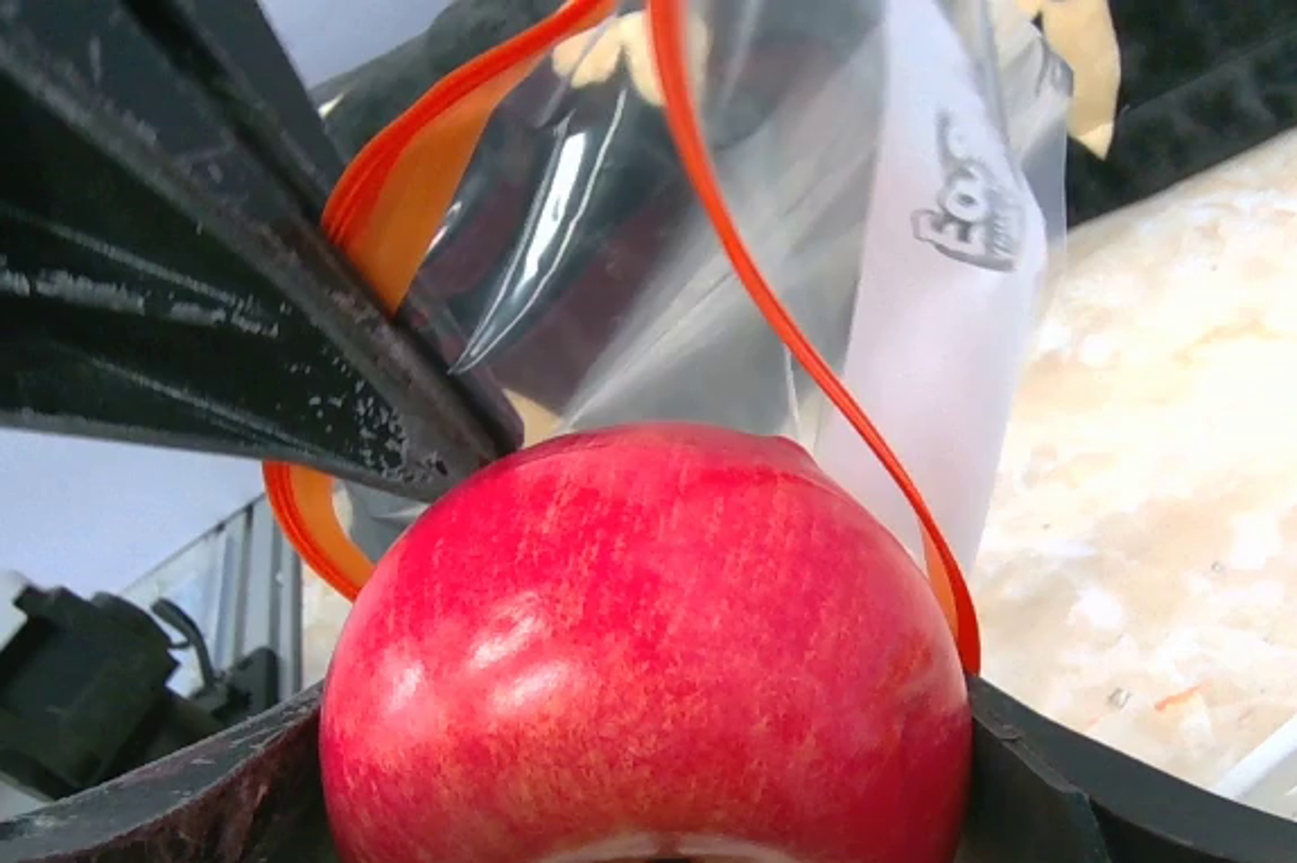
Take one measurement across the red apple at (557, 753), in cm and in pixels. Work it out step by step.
Physical size ≈ 7.0 cm
Edge pixels: (327, 789), (963, 691)
Apparent size = √((963 − 327)² + (789 − 691)²) = 644 px
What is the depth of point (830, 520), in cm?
9.5
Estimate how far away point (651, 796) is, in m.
0.08
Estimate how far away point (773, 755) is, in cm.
8.1
